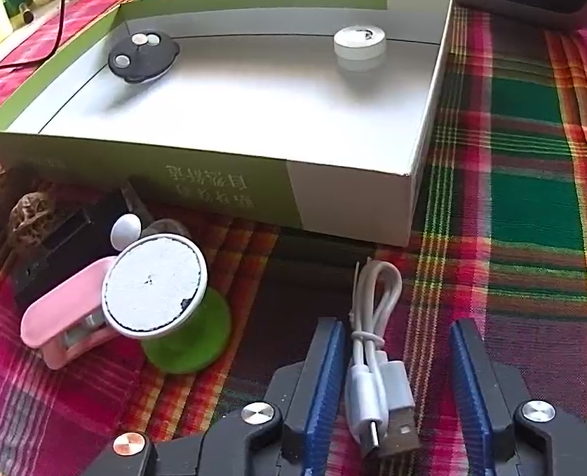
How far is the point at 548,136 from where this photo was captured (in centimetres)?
16.5

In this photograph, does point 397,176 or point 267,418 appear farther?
point 397,176

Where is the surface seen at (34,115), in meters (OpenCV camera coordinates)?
(-0.171, -0.074, 0.233)

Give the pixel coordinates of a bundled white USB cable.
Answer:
[378, 369]

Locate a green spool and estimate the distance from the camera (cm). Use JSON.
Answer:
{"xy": [198, 339], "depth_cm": 13.2}

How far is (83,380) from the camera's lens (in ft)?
0.453

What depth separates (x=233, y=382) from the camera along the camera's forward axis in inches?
5.08

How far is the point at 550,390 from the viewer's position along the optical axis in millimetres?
105

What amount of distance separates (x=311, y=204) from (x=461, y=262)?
0.054 m

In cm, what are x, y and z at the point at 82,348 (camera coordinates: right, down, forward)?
(-7.7, 3.9, 13.9)

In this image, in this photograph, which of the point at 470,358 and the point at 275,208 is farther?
the point at 275,208

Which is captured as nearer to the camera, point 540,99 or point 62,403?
point 62,403

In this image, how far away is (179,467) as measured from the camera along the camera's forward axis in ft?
0.238

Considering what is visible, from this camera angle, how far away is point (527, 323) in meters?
0.120

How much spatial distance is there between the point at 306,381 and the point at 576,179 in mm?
138

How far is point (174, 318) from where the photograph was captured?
4.35 inches

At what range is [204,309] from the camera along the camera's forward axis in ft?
0.446

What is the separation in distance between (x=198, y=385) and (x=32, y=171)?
158 millimetres

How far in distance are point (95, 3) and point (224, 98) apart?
0.351 m
